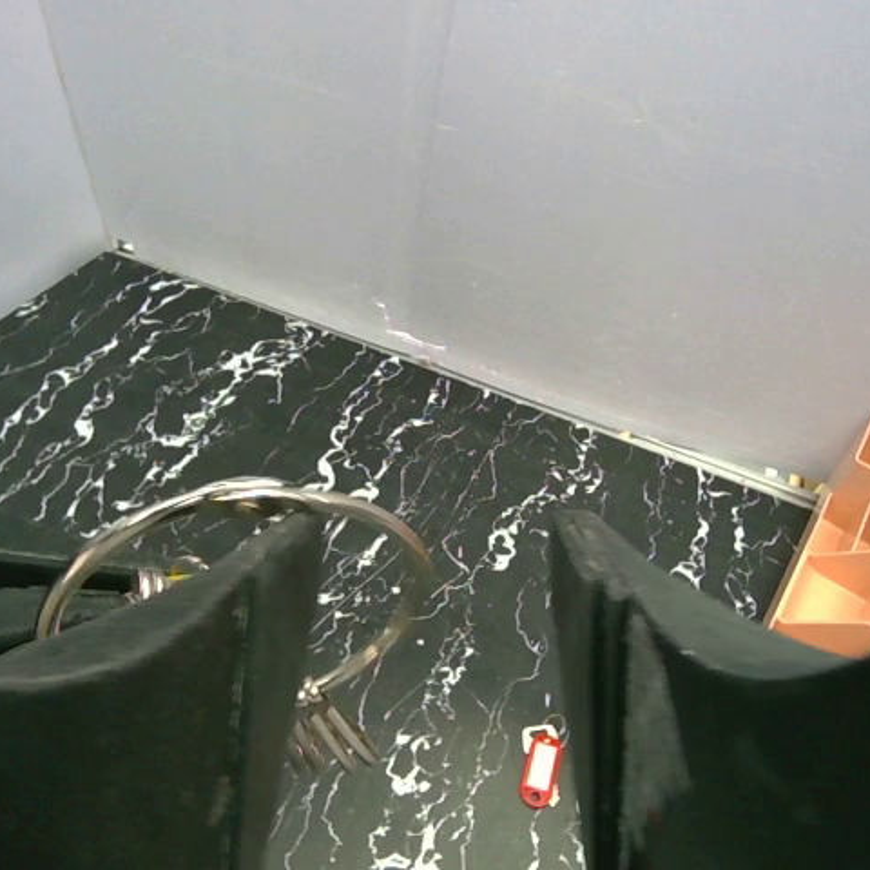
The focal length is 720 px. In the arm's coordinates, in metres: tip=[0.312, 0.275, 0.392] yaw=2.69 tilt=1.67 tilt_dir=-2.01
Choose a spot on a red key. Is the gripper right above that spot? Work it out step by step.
Red key: at (539, 763)
Spot straight below the gripper: below the image
Gap right in the image ~ 0.092 m
Gap up in the image ~ 0.095 m
Image right, in the arm's axes = (cos(yaw), sin(yaw)) = (cos(2.69), sin(2.69)) = (-0.900, 0.436)
Image up, in the arm's axes = (-sin(yaw), cos(yaw)) = (-0.436, -0.900)
Move = gap right * image right + gap up * image up = 0.092 * (-0.900, 0.436) + 0.095 * (-0.436, -0.900) = (-0.124, -0.045) m
New position = tip + move = (0.312, 0.275) + (-0.124, -0.045) = (0.188, 0.230) m
Distance to move = sqrt((-0.124)**2 + (-0.045)**2) = 0.132 m
Lined up (within 0.02 m)? 0.132 >= 0.02, so no
